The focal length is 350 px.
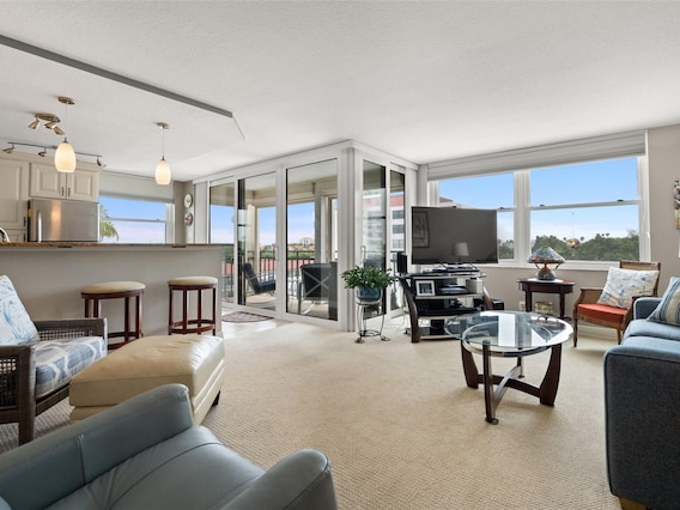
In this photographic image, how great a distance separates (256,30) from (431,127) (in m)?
2.26

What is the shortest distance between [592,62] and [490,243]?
233 cm

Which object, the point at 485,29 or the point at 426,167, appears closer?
the point at 485,29

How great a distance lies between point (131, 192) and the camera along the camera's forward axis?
6.10 meters

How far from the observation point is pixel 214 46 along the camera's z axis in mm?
2313

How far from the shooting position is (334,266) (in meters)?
4.67

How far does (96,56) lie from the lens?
2447 mm

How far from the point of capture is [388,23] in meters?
2.05

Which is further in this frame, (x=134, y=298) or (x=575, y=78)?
(x=134, y=298)

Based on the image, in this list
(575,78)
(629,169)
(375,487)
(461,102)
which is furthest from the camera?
(629,169)

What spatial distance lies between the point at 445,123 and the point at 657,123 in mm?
2202

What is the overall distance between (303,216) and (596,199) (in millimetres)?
3745

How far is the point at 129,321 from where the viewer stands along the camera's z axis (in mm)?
3437

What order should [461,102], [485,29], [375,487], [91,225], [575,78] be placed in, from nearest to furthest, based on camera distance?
1. [375,487]
2. [485,29]
3. [575,78]
4. [461,102]
5. [91,225]

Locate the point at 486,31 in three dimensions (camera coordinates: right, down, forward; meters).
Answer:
(0.90, -1.36, 2.13)

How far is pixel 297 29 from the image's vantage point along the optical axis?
2119 millimetres

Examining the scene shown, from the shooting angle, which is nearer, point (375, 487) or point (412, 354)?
point (375, 487)

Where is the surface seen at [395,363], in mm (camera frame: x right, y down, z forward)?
(498, 961, 3110)

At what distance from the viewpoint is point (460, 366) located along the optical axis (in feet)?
9.76

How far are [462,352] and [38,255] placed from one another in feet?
11.3

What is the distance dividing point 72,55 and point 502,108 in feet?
11.3

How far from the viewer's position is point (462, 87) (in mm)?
2874

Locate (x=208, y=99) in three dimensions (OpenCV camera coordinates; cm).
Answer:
(-115, -137, 315)
